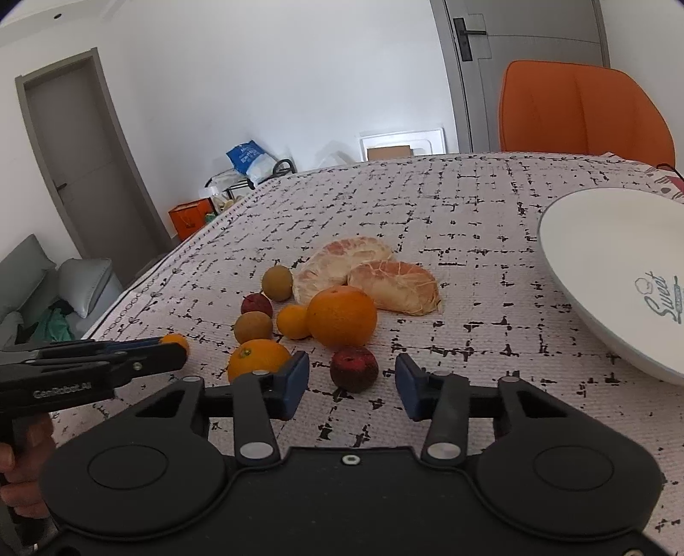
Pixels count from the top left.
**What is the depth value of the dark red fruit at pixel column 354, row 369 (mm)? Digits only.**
162

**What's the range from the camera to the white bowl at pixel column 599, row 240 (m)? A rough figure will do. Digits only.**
0.19

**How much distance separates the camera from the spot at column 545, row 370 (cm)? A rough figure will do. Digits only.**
14

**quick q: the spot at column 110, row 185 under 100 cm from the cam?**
no

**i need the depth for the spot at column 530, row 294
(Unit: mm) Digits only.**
189

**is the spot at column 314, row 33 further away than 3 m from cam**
no

